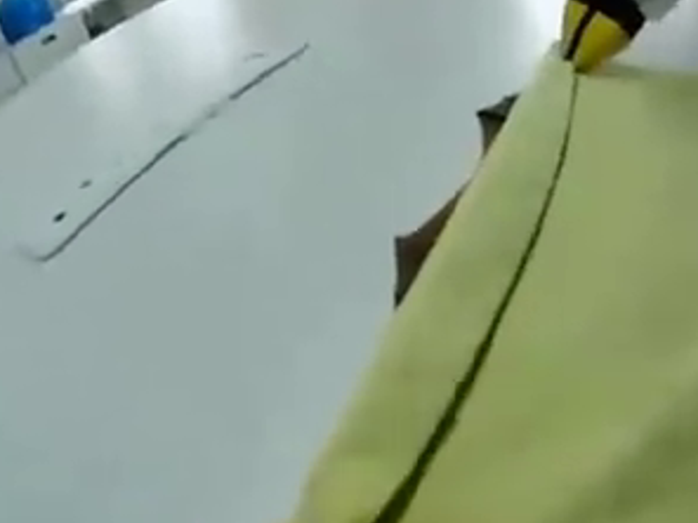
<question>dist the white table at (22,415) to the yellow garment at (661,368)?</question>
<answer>I'd say 9.6 inches.</answer>
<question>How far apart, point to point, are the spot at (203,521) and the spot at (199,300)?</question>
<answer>Somewhere around 3.8 inches.</answer>
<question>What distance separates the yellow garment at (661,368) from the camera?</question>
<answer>About 5.1 inches from the camera.</answer>
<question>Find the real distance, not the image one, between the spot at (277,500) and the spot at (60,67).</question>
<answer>It's about 34.3 inches.</answer>
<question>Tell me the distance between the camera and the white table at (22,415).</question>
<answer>6.8 inches or so.</answer>
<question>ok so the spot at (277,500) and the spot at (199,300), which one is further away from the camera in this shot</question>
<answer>The spot at (199,300), by depth.</answer>
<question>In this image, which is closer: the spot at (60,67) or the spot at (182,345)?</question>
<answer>It's the spot at (182,345).</answer>
